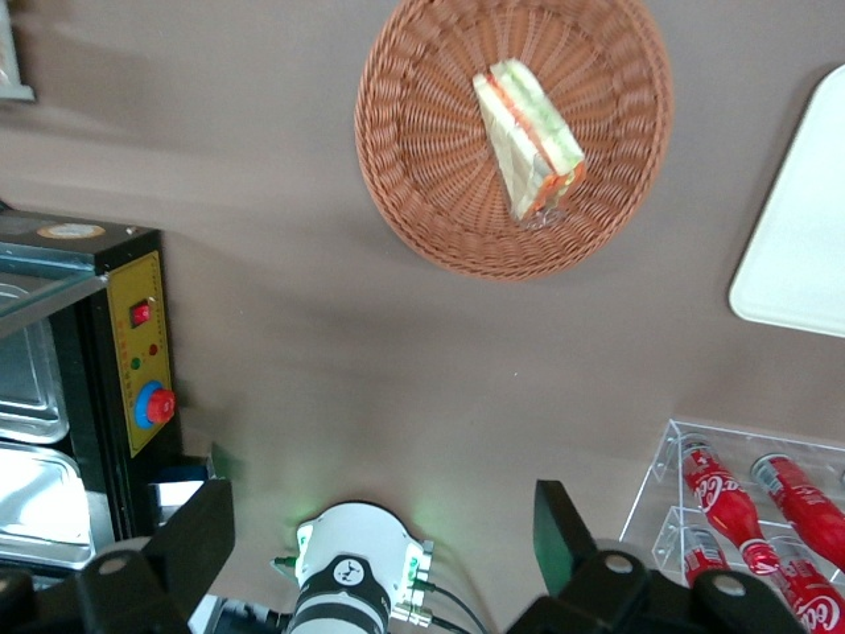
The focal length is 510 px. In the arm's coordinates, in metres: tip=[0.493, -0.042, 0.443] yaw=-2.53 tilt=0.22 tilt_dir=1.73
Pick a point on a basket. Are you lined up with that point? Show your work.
Basket: pixel (436, 198)
Going straight down, the gripper lands at: (450, 232)
Gap right in the image ~ -0.016 m
Gap up in the image ~ 0.035 m
Image right, in the arm's axes = (cos(yaw), sin(yaw)) = (cos(-2.53), sin(-2.53)) = (-0.819, -0.574)
Image up, in the arm's axes = (-sin(yaw), cos(yaw)) = (0.574, -0.819)
Move = gap right * image right + gap up * image up = -0.016 * (-0.819, -0.574) + 0.035 * (0.574, -0.819) = (0.033, -0.019) m
Goal = tip + move = (0.493, -0.042) + (0.033, -0.019) = (0.526, -0.061) m
Length of the move = sqrt(0.033**2 + (-0.019)**2) = 0.038 m
Lined up (within 0.02 m)? 0.038 >= 0.02, so no
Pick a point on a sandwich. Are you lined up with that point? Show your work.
Sandwich: pixel (528, 138)
Going straight down, the gripper lands at: (450, 232)
Gap right in the image ~ 0.071 m
Gap up in the image ~ 0.098 m
Image right, in the arm's axes = (cos(yaw), sin(yaw)) = (cos(-2.53), sin(-2.53)) = (-0.819, -0.574)
Image up, in the arm's axes = (-sin(yaw), cos(yaw)) = (0.574, -0.819)
Move = gap right * image right + gap up * image up = 0.071 * (-0.819, -0.574) + 0.098 * (0.574, -0.819) = (-0.002, -0.121) m
Goal = tip + move = (0.493, -0.042) + (-0.002, -0.121) = (0.491, -0.163) m
Length of the move = sqrt((-0.002)**2 + (-0.121)**2) = 0.121 m
Lined up (within 0.02 m)? 0.121 >= 0.02, so no
